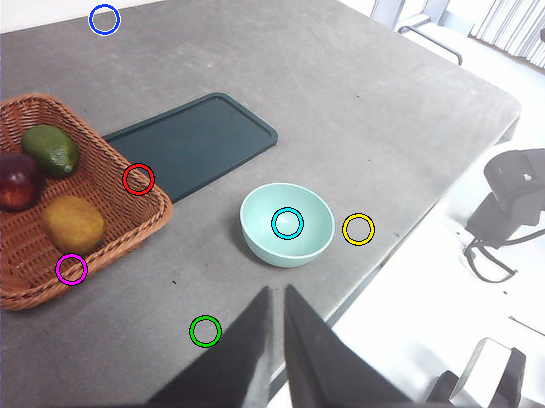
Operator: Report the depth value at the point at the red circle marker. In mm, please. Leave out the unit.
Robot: 464
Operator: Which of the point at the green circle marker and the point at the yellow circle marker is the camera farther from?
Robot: point at the yellow circle marker
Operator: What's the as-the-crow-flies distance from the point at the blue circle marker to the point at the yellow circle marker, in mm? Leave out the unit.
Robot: 694
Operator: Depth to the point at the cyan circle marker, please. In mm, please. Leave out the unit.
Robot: 535
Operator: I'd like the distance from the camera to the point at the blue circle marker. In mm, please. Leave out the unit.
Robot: 819
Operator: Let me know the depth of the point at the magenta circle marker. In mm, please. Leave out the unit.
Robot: 378
